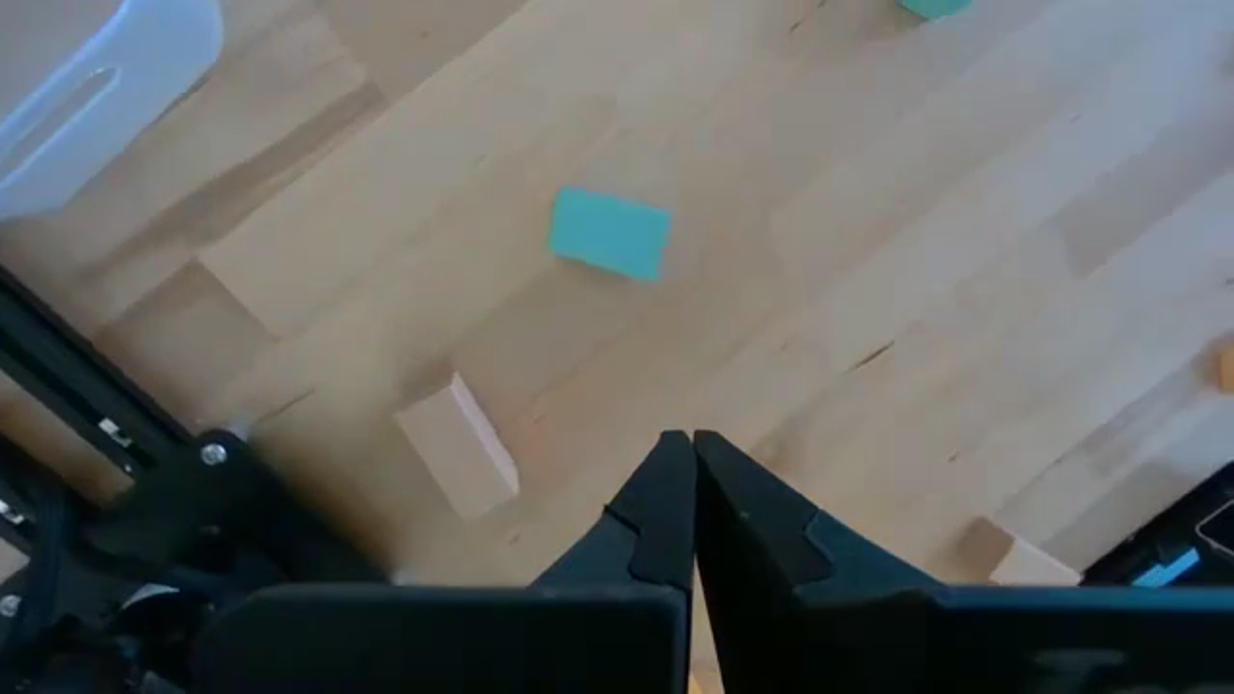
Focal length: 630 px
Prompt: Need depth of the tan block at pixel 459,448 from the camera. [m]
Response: About 0.285 m

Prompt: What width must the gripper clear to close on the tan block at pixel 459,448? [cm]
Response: About 3.6 cm

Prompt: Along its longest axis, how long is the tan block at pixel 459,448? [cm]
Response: About 6.2 cm

